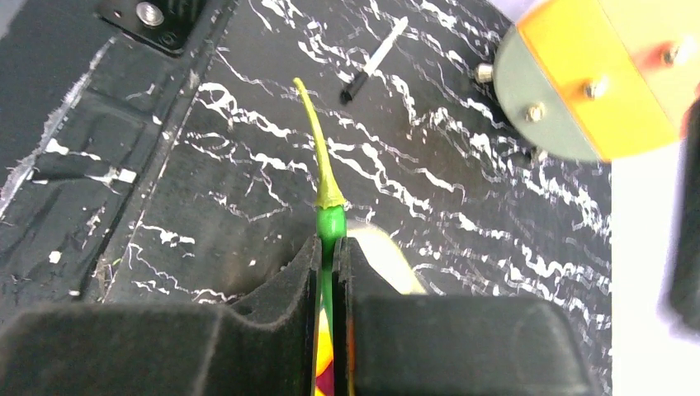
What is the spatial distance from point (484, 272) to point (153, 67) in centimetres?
42.9

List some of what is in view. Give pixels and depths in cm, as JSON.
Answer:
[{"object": "small black-and-white stick", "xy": [376, 61], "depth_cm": 43.2}, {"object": "green pepper", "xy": [328, 217], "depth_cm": 13.9}]

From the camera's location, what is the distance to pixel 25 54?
0.26 metres

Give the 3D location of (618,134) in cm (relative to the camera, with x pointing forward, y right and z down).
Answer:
(43.9, 33.2, -8.3)

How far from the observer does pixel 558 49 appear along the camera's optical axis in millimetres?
411

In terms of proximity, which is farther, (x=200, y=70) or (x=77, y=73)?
(x=200, y=70)

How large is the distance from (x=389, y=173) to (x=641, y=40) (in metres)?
0.29

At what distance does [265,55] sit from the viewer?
363 millimetres

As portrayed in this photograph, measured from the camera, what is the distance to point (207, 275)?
0.979ft

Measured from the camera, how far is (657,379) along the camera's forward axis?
538 millimetres

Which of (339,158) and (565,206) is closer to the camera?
(339,158)

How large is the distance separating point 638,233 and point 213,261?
2.320 feet

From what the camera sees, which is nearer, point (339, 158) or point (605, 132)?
point (339, 158)

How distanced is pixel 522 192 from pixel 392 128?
24.1cm

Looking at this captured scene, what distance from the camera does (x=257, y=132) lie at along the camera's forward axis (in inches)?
13.51

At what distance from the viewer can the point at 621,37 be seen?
36.9 centimetres

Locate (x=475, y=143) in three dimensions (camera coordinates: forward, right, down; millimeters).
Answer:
(497, 173, -81)

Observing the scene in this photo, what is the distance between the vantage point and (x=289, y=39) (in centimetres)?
38.0
